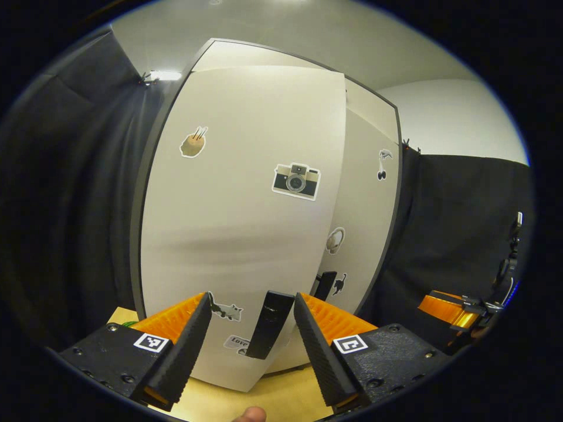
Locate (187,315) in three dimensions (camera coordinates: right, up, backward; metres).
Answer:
(-0.059, -0.078, -0.094)

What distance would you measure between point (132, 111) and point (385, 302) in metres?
1.492

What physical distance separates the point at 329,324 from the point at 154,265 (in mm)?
218

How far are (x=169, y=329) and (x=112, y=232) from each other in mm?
865

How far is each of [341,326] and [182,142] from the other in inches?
10.03

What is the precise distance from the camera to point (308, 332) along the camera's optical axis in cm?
9.3

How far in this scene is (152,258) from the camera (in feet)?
0.627

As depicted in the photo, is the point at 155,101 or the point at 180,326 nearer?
the point at 180,326

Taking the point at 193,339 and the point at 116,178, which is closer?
the point at 193,339

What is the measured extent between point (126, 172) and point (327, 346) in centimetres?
93.7

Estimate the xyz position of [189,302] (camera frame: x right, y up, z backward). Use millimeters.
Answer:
(-65, -77, -111)

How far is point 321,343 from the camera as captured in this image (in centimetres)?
6.9

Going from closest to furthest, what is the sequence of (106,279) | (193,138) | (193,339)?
(193,339)
(193,138)
(106,279)

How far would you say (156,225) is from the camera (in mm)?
191

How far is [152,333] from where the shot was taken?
6.1cm

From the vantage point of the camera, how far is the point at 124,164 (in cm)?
60.0

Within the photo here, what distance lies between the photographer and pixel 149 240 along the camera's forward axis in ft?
0.623

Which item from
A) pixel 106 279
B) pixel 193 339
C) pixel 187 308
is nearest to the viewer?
pixel 193 339

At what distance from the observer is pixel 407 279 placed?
571mm

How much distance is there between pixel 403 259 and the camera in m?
0.623

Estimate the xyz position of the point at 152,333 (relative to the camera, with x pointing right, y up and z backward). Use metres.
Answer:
(-0.065, -0.075, -0.060)

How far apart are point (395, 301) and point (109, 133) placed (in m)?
1.407

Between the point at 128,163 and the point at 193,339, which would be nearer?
the point at 193,339
